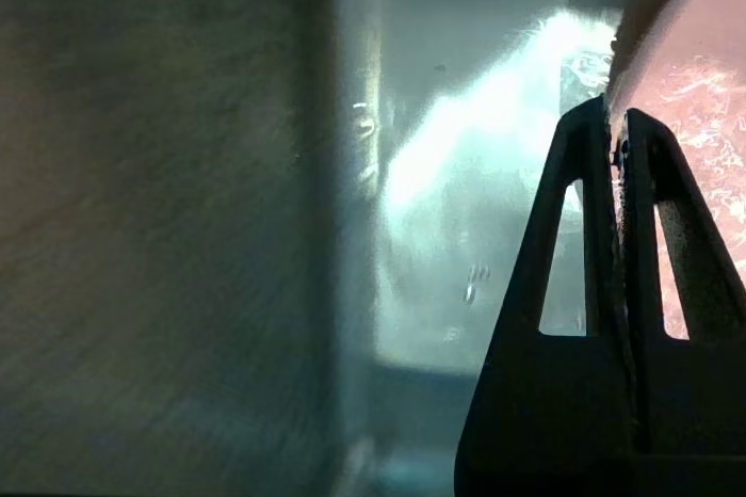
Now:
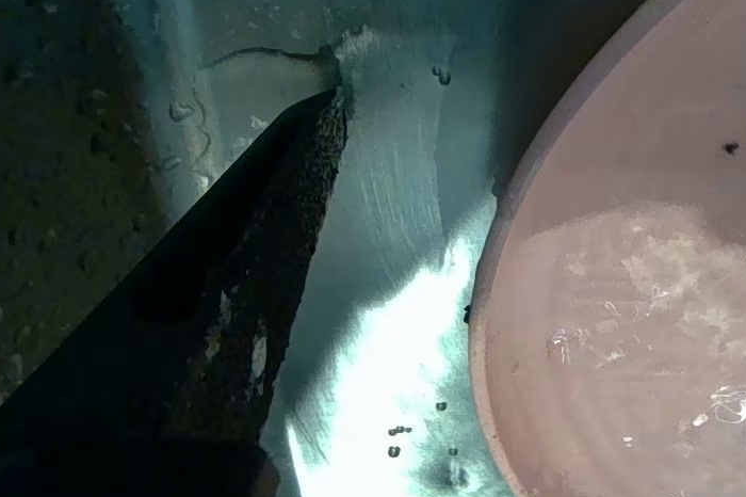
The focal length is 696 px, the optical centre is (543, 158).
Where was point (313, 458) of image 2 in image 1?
[390, 276]
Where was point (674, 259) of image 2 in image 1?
[742, 100]
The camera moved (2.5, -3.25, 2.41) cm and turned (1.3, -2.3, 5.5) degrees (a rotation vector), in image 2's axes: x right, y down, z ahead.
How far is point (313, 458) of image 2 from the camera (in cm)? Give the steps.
In image 1: (390, 276)
Lens distortion: small
Corrected for the turn = (390, 276) rotated by (-1.3, 2.3, -5.5) degrees = (431, 304)
Disparity in y = 304 - 458 = -154 px
Pixels from centre = 304 - 158 = 146 px
Depth = (focal length * move down - pixels from centre * move ahead) / disparity = (696 * (-3.25) - 146 * 2.41) / (-154) = (-2262 - 351.86) / (-154) = -2613.86 / (-154) = 17.0 cm
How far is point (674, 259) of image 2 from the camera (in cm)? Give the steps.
In image 1: (742, 100)
Lens distortion: small
Corrected for the turn = (742, 100) rotated by (-1.3, 2.3, -5.5) degrees = (766, 95)
Disparity in y = 95 - 259 = -164 px
Pixels from centre = 95 - 158 = -63 px
Depth = (focal length * move down - pixels from centre * move ahead) / disparity = (696 * (-3.25) - (-63) * 2.41) / (-164) = (-2262 - (-151.83)) / (-164) = -2110.17 / (-164) = 12.9 cm
